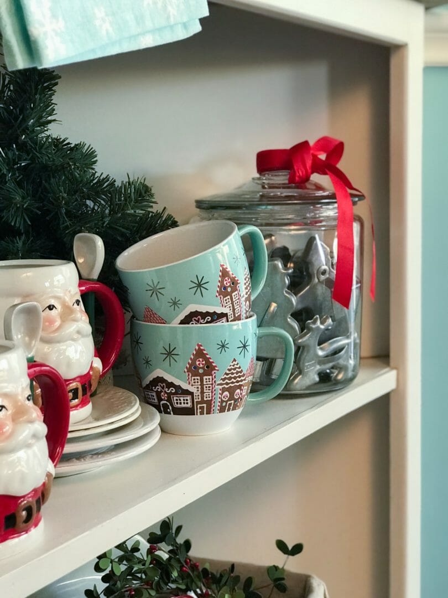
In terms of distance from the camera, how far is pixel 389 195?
0.93 meters

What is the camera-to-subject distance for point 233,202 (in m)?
0.75

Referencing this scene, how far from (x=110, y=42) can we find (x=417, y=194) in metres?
0.52

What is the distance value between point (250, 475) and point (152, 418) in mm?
459

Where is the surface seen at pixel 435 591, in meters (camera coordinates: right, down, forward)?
(0.30, 0.42, 1.06)

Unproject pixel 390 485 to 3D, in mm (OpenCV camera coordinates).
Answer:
(214, 240, 940)

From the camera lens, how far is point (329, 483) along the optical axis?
103 cm

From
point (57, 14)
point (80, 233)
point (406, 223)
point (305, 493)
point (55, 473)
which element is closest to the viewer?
point (57, 14)

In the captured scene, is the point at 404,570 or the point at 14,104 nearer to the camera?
the point at 14,104

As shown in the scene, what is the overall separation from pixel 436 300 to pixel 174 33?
0.63 m

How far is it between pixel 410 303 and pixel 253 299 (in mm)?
258

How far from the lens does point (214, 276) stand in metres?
0.58

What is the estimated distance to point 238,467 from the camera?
0.58 metres

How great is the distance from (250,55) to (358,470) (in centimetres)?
57

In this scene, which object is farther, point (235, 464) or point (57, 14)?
point (235, 464)

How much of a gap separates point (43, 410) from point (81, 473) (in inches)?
3.4

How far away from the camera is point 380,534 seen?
101cm

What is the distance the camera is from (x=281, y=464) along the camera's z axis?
102 centimetres

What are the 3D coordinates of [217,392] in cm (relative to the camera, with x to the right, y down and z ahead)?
(-1, 8, 59)

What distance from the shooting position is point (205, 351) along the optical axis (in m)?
0.58

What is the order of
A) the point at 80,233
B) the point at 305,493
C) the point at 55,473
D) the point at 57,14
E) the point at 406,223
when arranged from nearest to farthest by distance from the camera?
the point at 57,14 < the point at 55,473 < the point at 80,233 < the point at 406,223 < the point at 305,493

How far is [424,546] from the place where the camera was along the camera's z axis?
1.05 meters

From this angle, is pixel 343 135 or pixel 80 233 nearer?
pixel 80 233
